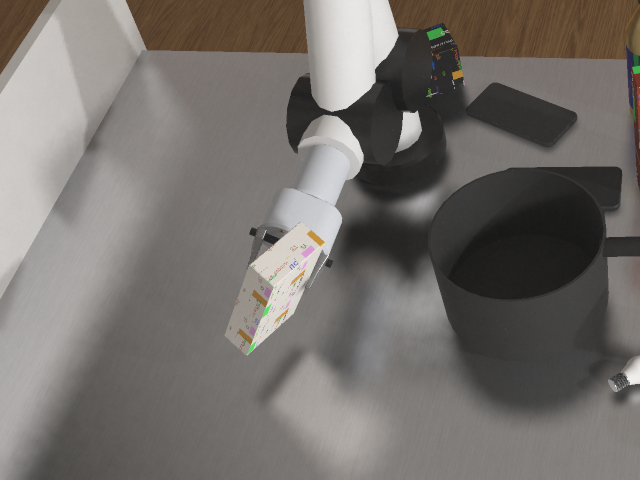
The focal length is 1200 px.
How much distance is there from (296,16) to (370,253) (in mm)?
2059

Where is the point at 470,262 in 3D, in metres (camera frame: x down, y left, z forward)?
(0.028, -0.186, 1.482)

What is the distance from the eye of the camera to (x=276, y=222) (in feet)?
4.520

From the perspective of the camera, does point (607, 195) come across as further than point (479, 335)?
Yes

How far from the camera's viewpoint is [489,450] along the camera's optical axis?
51.38 inches

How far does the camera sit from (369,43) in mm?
1430

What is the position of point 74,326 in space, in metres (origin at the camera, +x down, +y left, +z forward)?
(0.113, 0.322, 1.568)

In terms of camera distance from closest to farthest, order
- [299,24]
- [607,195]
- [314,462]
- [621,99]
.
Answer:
[314,462]
[607,195]
[621,99]
[299,24]

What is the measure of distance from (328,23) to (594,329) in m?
0.469

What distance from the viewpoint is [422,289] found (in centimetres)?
147.6

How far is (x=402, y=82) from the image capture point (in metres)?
1.476

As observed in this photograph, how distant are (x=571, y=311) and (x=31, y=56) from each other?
32.60 inches

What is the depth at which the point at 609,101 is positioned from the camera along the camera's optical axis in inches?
63.73

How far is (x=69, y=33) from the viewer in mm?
1742

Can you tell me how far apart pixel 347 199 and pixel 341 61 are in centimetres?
24.6

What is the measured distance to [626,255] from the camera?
130.5 cm

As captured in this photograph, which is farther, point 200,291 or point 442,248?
point 200,291
